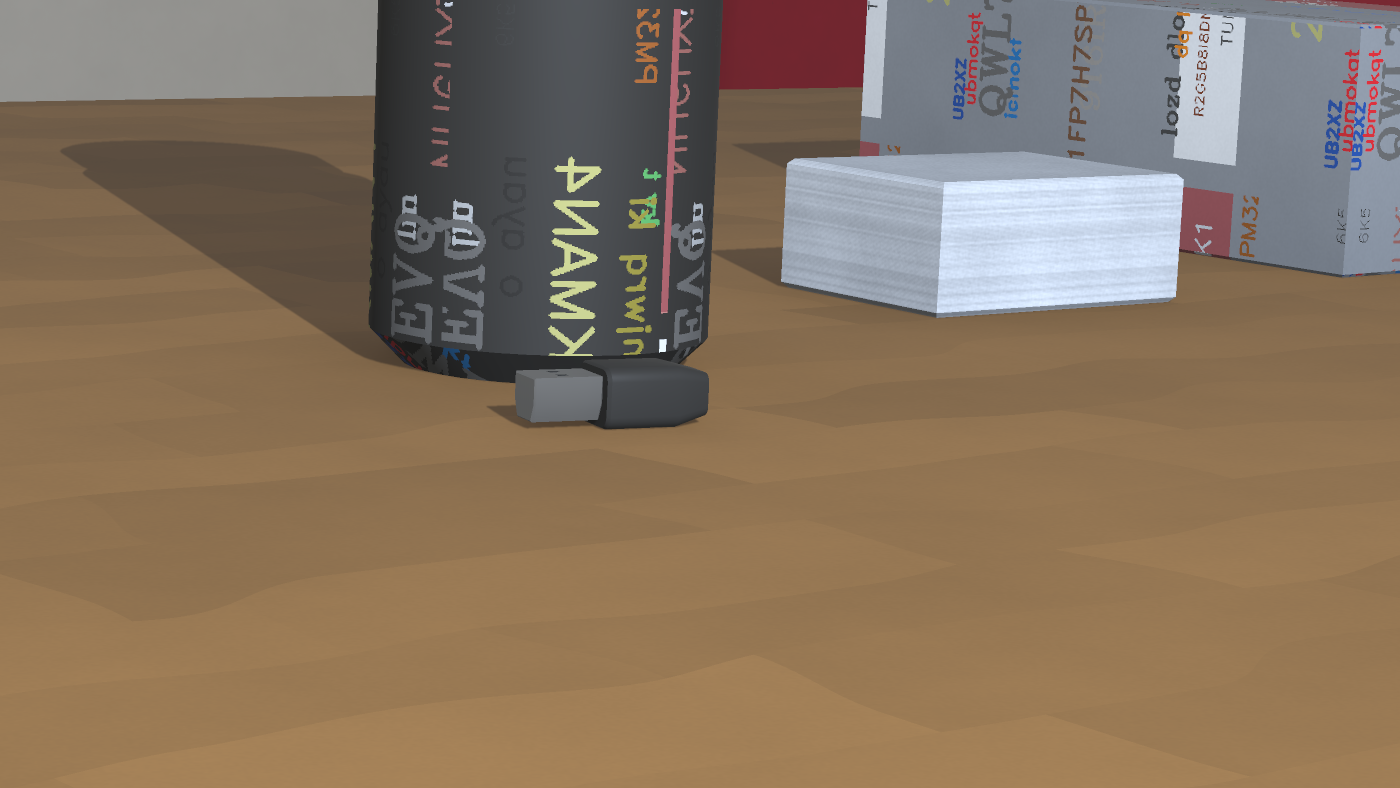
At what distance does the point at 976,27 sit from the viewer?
0.886 meters

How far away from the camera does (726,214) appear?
877mm

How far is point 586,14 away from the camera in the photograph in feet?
1.916

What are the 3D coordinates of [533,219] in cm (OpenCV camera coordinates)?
(-2.8, -3.0, 58.9)

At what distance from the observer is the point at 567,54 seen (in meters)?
0.584

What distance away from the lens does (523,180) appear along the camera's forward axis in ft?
1.928

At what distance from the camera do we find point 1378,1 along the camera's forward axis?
368.6 centimetres

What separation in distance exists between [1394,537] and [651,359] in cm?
13.0

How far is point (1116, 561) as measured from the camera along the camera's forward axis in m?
0.473

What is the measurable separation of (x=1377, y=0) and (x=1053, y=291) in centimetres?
305.9

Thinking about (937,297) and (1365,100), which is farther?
(1365,100)

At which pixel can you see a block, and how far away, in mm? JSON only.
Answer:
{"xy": [981, 232], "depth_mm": 708}

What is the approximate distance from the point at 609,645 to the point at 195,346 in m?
0.230

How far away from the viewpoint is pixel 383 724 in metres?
0.371

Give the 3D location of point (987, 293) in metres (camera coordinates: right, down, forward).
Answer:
(0.059, -0.021, 0.711)

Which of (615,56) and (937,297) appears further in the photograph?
(937,297)

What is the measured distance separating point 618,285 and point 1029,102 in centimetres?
30.1

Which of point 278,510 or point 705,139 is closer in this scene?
point 278,510
